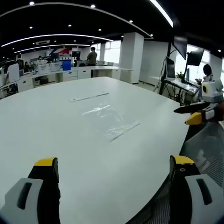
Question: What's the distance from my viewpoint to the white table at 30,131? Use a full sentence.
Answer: From the lens, the white table at 30,131 is about 30.1 cm away.

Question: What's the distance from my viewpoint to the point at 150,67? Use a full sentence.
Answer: From the lens, the point at 150,67 is about 443.0 cm away.

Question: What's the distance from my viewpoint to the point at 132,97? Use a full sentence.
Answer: From the lens, the point at 132,97 is about 70.2 cm away.

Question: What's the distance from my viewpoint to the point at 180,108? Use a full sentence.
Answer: From the lens, the point at 180,108 is about 27.9 cm away.

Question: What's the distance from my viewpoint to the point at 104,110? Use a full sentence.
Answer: From the lens, the point at 104,110 is about 50.2 cm away.

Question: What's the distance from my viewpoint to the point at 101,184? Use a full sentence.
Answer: From the lens, the point at 101,184 is about 18.7 cm away.

